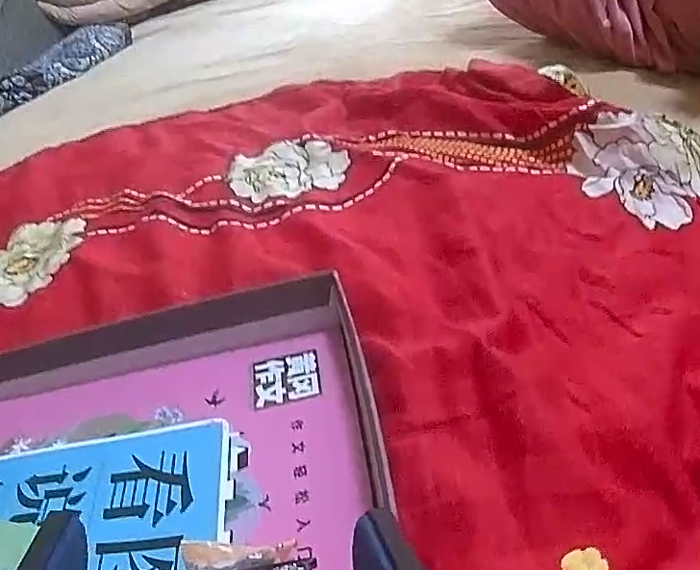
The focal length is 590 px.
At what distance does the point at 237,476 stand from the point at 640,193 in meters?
0.305

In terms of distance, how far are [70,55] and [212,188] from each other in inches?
40.40

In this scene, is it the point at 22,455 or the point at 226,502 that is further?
the point at 22,455

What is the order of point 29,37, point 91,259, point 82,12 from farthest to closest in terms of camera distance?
point 82,12 > point 29,37 > point 91,259

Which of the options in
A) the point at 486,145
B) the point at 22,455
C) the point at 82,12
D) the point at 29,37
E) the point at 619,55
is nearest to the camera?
the point at 22,455

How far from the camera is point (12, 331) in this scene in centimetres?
34.3

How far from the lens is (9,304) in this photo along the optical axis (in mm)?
372

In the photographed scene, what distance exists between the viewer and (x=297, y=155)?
0.463 m

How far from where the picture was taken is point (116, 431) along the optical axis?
256 millimetres

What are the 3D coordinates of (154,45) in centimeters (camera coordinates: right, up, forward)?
(-40.1, 54.0, 117.8)

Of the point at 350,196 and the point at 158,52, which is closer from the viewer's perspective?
the point at 350,196

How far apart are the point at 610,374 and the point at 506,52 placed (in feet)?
1.808

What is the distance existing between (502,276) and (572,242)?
2.26 inches

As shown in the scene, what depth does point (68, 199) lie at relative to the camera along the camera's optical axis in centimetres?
50.0

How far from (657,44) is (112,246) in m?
0.578

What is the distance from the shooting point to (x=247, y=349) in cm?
29.2

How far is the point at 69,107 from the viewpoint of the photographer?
0.871 metres

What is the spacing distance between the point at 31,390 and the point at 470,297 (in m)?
0.240

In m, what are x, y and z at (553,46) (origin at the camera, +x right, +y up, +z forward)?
(0.267, 0.302, 0.677)

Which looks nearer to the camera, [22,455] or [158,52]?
[22,455]

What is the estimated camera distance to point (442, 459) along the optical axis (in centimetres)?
21.7

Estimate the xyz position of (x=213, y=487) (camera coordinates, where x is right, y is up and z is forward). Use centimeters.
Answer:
(-5.3, -8.1, 22.1)

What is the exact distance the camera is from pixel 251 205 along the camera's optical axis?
40.8cm
